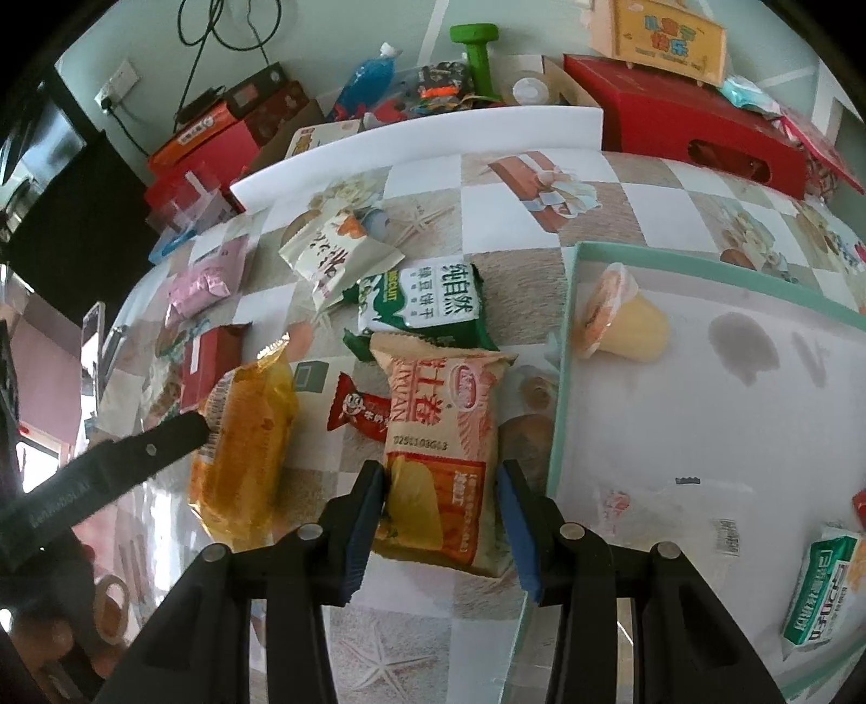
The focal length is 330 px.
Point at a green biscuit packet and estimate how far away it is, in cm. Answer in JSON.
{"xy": [431, 299], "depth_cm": 16.1}
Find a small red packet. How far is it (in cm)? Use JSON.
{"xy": [368, 411], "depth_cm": 15.4}
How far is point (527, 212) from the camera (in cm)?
19.8
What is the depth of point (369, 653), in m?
0.119
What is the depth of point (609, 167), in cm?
20.0
